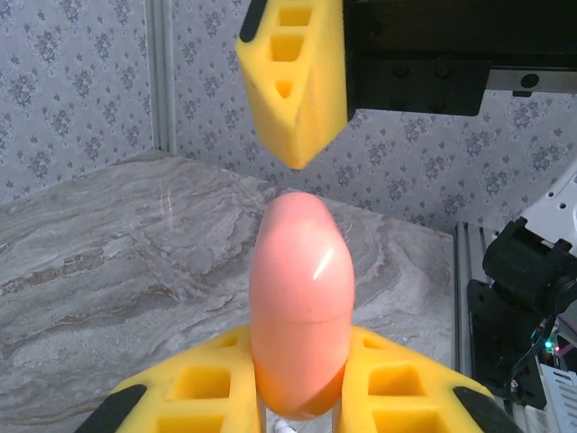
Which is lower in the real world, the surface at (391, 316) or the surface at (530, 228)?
The surface at (391, 316) is lower.

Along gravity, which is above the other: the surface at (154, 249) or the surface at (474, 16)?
The surface at (474, 16) is higher.

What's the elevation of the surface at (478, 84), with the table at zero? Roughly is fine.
It's 12 inches up.

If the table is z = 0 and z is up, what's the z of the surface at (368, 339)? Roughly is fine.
It's 10 inches up.

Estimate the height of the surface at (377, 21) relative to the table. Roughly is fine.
Its height is 13 inches.

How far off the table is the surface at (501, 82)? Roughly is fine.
Its height is 12 inches.

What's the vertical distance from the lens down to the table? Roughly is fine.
It's 13 inches up.

